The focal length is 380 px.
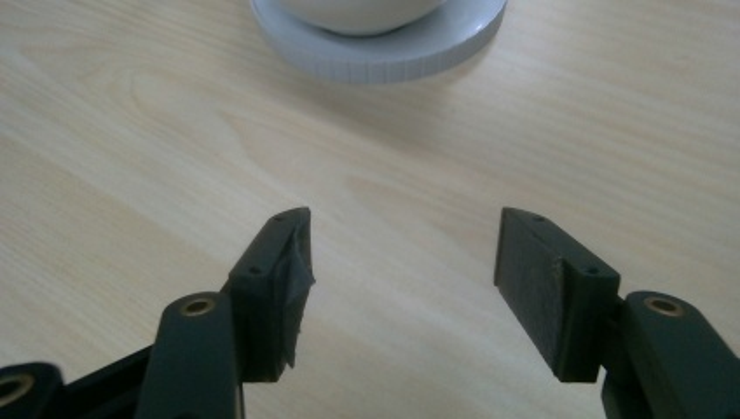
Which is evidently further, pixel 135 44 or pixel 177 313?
pixel 135 44

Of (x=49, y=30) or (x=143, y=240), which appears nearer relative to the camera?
(x=143, y=240)

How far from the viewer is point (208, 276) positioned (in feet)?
0.559

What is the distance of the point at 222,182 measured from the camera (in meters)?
0.193

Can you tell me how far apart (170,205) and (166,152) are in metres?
0.034

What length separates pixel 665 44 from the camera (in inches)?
8.77

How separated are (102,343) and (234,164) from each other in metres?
0.098

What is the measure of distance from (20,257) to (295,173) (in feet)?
0.445

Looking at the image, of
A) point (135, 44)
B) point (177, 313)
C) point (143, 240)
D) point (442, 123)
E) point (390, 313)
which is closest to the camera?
point (177, 313)

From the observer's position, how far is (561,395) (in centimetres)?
14.2

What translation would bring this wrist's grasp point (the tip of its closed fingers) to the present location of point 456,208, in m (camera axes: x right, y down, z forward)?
(0.032, -0.007, 0.068)

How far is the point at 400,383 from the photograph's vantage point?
0.482ft

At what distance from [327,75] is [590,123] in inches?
5.76

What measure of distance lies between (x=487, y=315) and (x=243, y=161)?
5.53 inches

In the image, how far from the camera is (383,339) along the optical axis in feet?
0.507

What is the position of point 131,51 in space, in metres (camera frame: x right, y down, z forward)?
(-0.153, -0.102, 0.243)

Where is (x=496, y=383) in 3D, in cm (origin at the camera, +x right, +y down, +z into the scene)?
(4.9, 6.7, 14.5)

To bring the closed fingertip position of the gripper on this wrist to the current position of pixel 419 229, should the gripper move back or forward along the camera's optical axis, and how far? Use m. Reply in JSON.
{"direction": "forward", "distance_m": 0.064}

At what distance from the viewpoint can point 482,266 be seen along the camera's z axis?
16.7 cm

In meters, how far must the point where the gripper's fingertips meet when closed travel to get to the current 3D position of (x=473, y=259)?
0.069

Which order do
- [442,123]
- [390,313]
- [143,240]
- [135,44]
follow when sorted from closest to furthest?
[390,313]
[143,240]
[442,123]
[135,44]

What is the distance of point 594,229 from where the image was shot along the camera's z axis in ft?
0.563

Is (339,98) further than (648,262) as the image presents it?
Yes

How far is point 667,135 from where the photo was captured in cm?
19.3

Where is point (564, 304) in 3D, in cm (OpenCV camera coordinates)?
(3.8, 1.9, 7.4)

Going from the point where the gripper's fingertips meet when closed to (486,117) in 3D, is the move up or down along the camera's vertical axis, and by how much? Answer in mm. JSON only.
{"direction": "up", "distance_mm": 56}

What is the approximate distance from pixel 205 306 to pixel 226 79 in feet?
0.638
